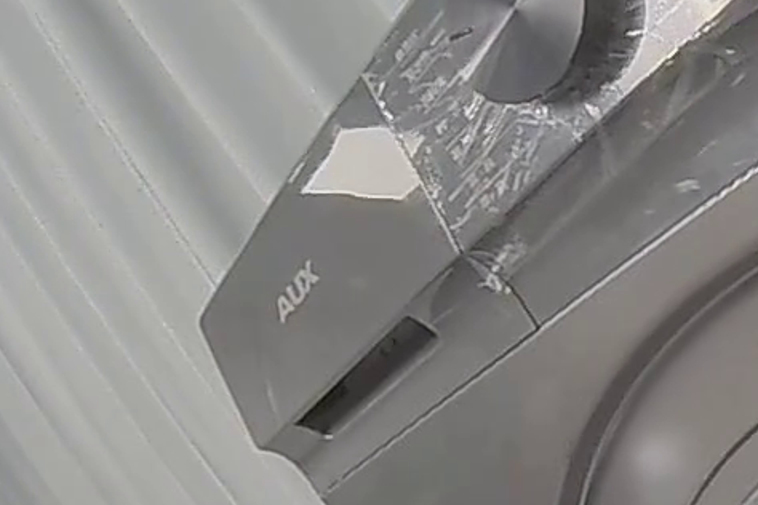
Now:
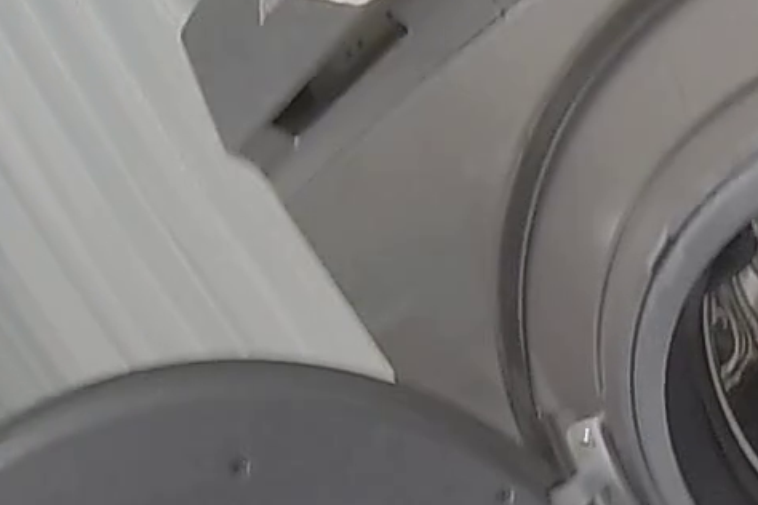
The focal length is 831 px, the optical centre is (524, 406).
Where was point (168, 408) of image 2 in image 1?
out of view
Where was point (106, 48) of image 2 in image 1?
[128, 281]
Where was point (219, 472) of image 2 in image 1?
out of view
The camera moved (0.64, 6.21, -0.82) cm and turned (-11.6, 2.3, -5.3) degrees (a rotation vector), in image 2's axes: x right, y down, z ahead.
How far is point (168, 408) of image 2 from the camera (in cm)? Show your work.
Match in image 1: out of view, so can't triangulate
Depth by eye ~ 35.4 cm
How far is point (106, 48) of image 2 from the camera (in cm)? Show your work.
Match in image 1: (128, 281)
Lens distortion: too large to triangulate
Depth by eye ~ 127.0 cm
